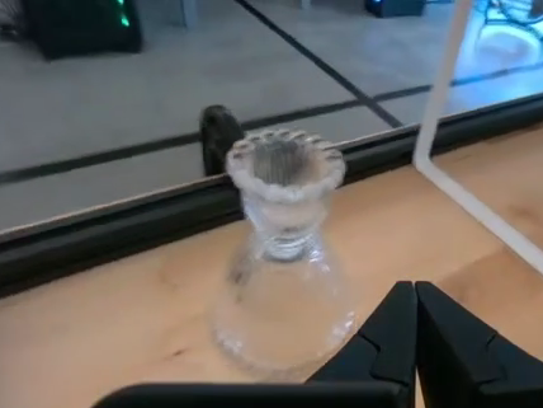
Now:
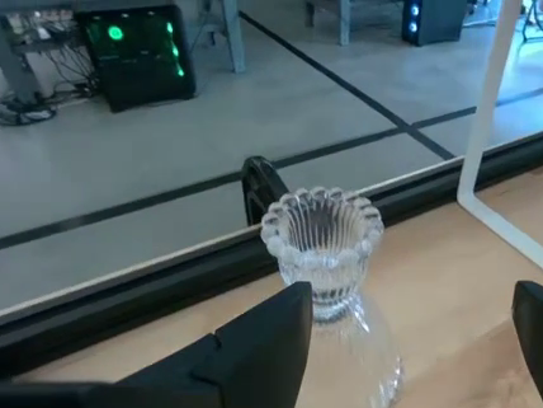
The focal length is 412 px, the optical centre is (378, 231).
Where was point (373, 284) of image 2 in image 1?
[331, 236]
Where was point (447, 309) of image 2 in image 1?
[399, 261]
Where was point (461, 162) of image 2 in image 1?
[417, 127]
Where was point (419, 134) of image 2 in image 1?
[378, 107]
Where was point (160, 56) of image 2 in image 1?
[102, 2]
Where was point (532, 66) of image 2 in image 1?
[491, 48]
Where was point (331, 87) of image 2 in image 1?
[290, 52]
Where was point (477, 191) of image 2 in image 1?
[432, 156]
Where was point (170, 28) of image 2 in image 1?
out of view
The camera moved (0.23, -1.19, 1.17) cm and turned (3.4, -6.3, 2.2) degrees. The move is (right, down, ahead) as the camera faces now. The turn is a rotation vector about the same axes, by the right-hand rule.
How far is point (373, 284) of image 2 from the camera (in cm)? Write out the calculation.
Same point in image 1: (331, 236)
Lens distortion: small
Corrected for the turn = (331, 236) rotated by (-3.4, 6.3, -2.2) degrees = (377, 261)
Parallax in y = 261 - 284 = -23 px
Pixels from centre = 261 - 231 = 30 px
Depth = (focal length * move down - pixels from centre * move ahead) / parallax = (412 * (-1.19) - 30 * 1.17) / (-23) = (-490.28 - 35.1) / (-23) = -525.38 / (-23) = 22.8 cm
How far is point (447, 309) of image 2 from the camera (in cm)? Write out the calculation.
Same point in image 1: (399, 261)
Lens distortion: small
Corrected for the turn = (399, 261) rotated by (-3.4, 6.3, -2.2) degrees = (447, 285)
Parallax in y = 285 - 309 = -24 px
Pixels from centre = 285 - 231 = 54 px
Depth = (focal length * move down - pixels from centre * move ahead) / parallax = (412 * (-1.19) - 54 * 1.17) / (-24) = (-490.28 - 63.18) / (-24) = -553.46 / (-24) = 23.1 cm
